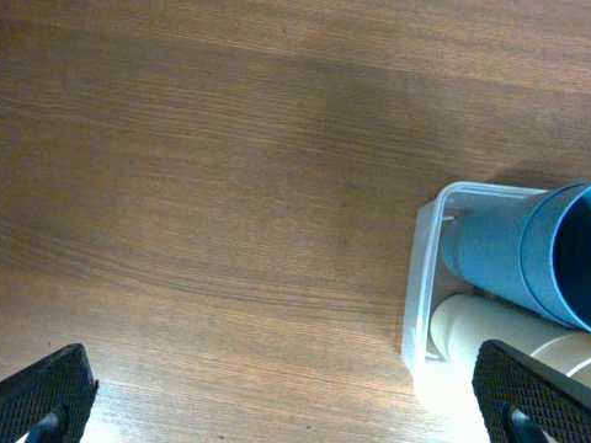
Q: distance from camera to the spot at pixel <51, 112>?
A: The camera is 42.9cm from the spot at pixel <51, 112>.
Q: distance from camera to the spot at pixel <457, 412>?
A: The camera is 39.8cm from the spot at pixel <457, 412>.
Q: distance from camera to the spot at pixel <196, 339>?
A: The camera is 41.4cm from the spot at pixel <196, 339>.
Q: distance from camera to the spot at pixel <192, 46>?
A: The camera is 43.1cm from the spot at pixel <192, 46>.
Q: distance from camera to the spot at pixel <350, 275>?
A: The camera is 41.6cm from the spot at pixel <350, 275>.
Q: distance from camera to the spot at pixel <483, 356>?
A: The camera is 9.5cm from the spot at pixel <483, 356>.
